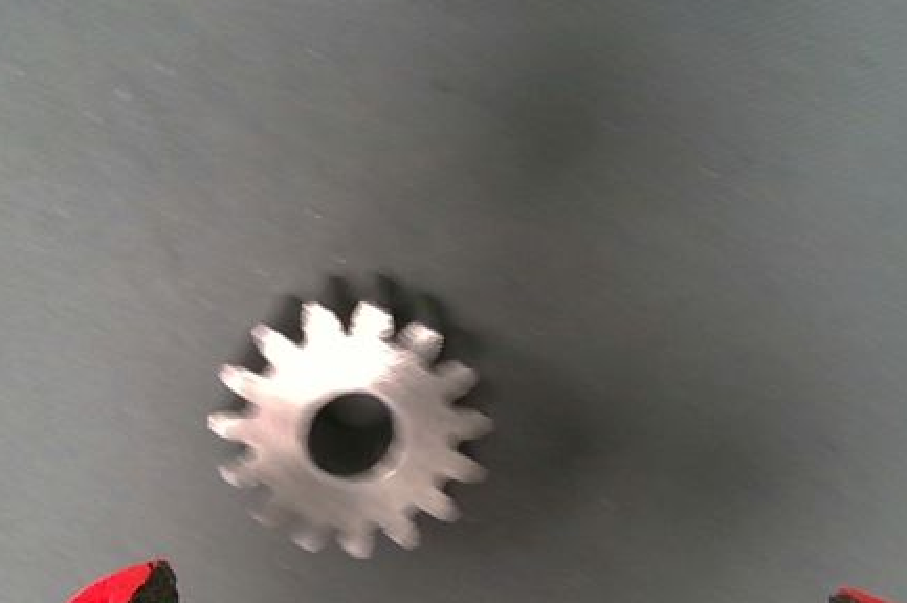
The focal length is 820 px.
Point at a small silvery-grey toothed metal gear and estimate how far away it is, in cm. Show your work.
Pixel: (367, 386)
Opposite edges: (285, 526), (417, 323)
Size in pixels = sqrt((417 - 285)**2 + (526 - 323)**2) = 242 px
Actual size ~ 3.8 cm
Distance from the camera = focal length * actual size / size in pixels = 820 * 3.8 / 242 = 12.9 cm
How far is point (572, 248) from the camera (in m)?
0.139
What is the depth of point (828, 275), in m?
0.143
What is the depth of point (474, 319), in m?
0.143
